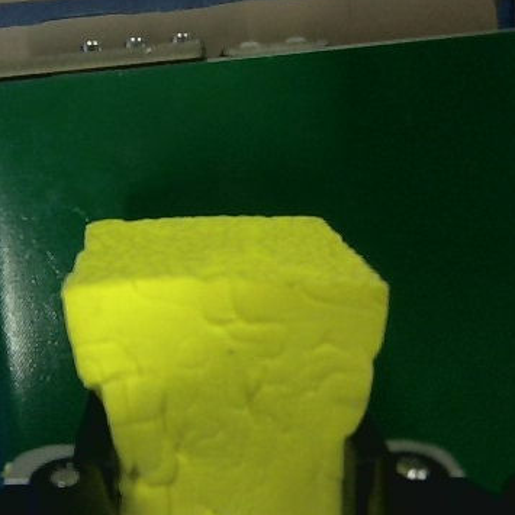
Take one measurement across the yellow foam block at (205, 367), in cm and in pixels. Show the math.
Actual span ≈ 5.8 cm
Opposite edges: (76, 367), (373, 367)
Span in pixels = 373 − 76 = 297 px
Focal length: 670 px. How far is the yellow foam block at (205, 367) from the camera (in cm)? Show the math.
Depth = focal length × actual span / span in pixels = 670 × 5.8 / 297 = 13.1 cm
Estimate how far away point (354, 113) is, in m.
0.199
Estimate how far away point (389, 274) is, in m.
0.201
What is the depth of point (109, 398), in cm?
13.1
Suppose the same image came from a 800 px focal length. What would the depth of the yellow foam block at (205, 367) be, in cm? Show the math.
Depth = focal length × actual span / span in pixels = 800 × 5.8 / 297 = 15.6 cm
